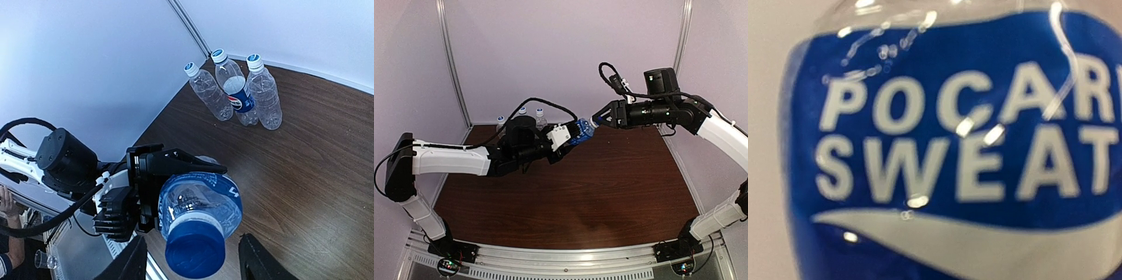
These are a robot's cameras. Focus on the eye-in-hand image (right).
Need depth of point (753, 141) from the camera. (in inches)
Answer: 18.2 inches.
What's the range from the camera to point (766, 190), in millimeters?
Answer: 464 millimeters.
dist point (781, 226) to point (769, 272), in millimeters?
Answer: 82 millimeters.
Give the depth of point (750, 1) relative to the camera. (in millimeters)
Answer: 474 millimeters.
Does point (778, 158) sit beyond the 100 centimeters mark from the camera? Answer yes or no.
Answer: No.
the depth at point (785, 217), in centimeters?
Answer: 47.6 centimeters.
